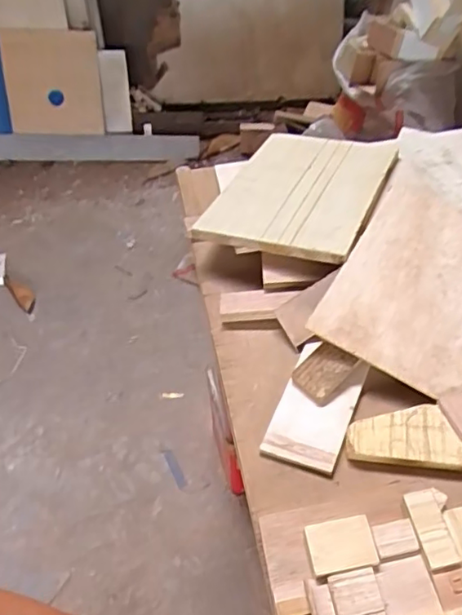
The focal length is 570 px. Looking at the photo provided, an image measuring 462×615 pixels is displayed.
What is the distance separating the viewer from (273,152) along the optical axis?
969mm

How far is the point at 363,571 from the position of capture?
1.727 feet

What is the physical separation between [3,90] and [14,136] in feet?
0.554

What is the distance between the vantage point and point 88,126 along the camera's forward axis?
7.423 ft

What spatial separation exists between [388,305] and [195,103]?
1904mm

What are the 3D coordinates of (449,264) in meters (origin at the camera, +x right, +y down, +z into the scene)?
(0.291, -0.056, 0.744)

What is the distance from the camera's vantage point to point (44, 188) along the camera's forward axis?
232.0cm

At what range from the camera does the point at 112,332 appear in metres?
1.766

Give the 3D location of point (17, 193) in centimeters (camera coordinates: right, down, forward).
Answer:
(-72.5, -38.1, 212.5)

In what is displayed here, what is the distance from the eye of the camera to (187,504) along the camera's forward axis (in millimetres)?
1411

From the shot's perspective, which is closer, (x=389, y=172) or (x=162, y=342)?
(x=389, y=172)

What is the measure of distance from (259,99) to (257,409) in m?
1.965

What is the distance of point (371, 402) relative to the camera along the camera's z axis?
0.675 m

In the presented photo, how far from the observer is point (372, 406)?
26.33 inches

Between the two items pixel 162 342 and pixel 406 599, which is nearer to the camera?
pixel 406 599

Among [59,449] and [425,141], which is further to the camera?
[59,449]

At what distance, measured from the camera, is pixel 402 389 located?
68.1cm

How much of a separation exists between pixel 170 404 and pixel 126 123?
1169mm

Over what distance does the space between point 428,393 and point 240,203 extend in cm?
38.5

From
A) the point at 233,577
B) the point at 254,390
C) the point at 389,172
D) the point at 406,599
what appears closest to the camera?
the point at 406,599

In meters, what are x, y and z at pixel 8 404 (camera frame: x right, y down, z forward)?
(-0.573, 0.261, 1.549)

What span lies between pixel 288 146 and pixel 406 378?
47.2cm

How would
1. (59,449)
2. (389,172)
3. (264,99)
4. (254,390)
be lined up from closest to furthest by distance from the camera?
1. (254,390)
2. (389,172)
3. (59,449)
4. (264,99)
